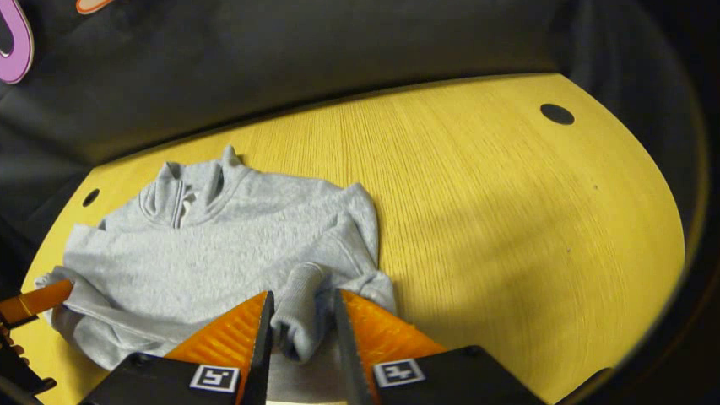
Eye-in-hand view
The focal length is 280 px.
The surface at [436, 18] is at a depth of 29.0 cm.
The 3D distance between the surface at [397, 111] and the surface at [168, 91] comes to 36.8 cm.
Checking the surface at [249, 13] against the surface at [168, 91], the one with less depth is the surface at [249, 13].
